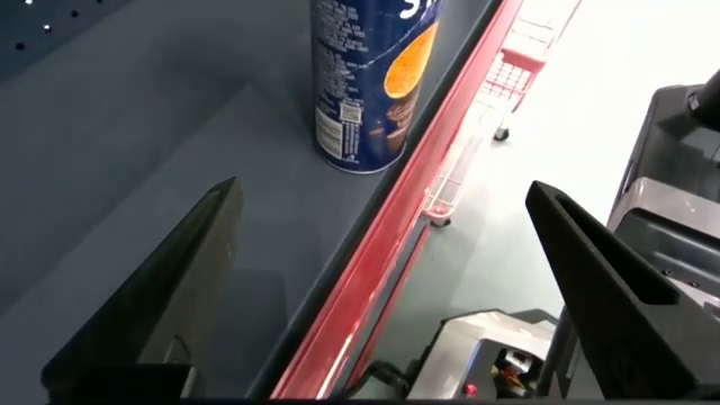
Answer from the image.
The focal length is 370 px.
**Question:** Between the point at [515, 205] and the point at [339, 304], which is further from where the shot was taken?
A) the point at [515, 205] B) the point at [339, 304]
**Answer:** A

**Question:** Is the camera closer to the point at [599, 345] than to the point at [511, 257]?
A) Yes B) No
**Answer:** A

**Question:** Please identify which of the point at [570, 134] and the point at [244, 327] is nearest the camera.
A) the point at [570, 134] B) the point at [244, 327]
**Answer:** B

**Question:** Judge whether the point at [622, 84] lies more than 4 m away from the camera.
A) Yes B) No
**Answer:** B

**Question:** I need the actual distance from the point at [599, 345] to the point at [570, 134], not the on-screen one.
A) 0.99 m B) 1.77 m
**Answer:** B

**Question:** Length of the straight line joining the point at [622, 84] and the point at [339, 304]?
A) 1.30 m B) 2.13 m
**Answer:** B

